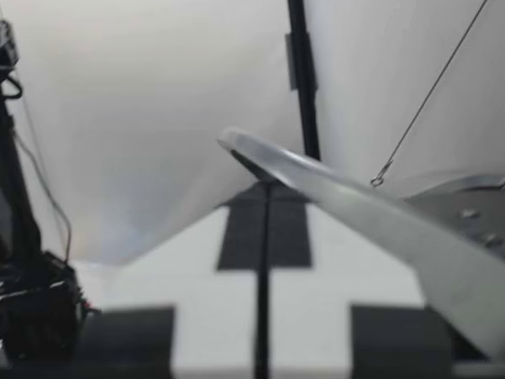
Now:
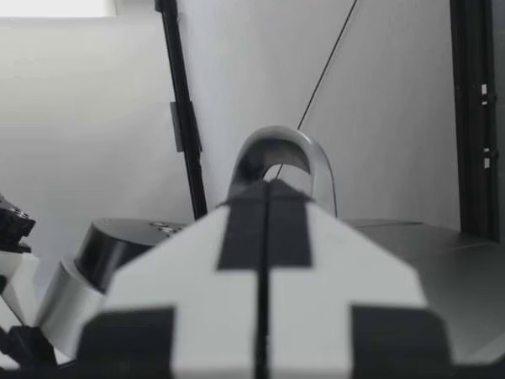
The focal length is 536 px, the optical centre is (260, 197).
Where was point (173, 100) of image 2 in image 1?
[288, 32]
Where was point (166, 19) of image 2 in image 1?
out of view
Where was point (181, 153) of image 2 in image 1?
[295, 91]
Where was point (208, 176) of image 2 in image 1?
[325, 118]
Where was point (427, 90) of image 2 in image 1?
out of view
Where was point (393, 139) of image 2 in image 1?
out of view
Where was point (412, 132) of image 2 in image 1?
out of view
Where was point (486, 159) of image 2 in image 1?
out of view
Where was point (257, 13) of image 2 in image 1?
out of view
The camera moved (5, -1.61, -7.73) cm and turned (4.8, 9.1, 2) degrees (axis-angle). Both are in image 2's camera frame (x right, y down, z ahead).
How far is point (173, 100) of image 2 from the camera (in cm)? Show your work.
Same point in image 1: (288, 32)
Lens distortion: small
Corrected for the turn = (288, 32) rotated by (-4.8, -9.1, -2) degrees = (198, 80)
Disparity in x = 198 - 173 = 25 px
Pixels from centre = 198 - 260 = -62 px
Depth = (focal length * move right - pixels from centre * move ahead) / disparity = (536 * 5 - (-62) * (-7.73)) / 25 = (2680 - 479.26) / 25 = 2200.74 / 25 = 88.0 cm
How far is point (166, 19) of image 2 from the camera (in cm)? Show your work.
Same point in image 1: out of view, so can't triangulate
Estimated depth ≈ 83.4 cm
